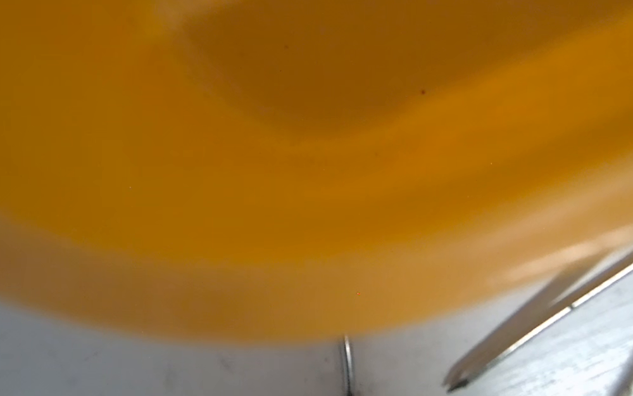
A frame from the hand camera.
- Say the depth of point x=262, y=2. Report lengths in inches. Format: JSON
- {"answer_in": 3.0}
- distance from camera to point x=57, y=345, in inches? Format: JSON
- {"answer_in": 3.5}
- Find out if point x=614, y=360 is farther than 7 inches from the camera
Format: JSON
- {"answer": false}
